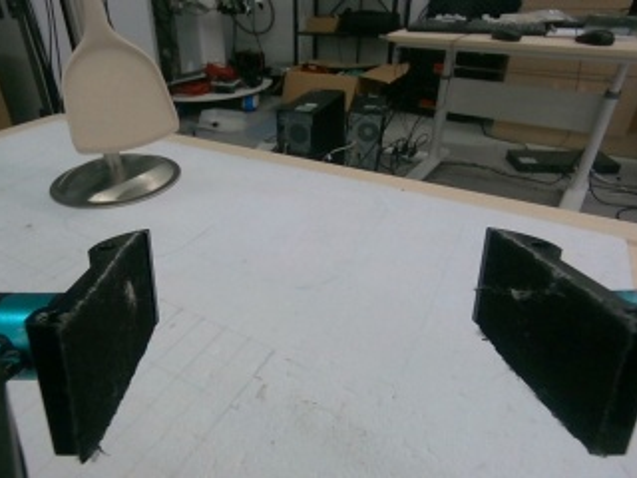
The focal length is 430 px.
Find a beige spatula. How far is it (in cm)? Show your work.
Pixel: (120, 106)
Opposite edges: (64, 101), (173, 111)
Size in the image = √((173 − 64)² + (111 − 101)²) = 109 px
Physical size ≈ 11.6 cm
Distance from the camera = focal length × physical size ÷ size in the image = 430 × 11.6 ÷ 109 = 45.8 cm
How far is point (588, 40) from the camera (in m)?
1.214
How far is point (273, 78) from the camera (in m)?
3.316
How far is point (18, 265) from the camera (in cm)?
36.5
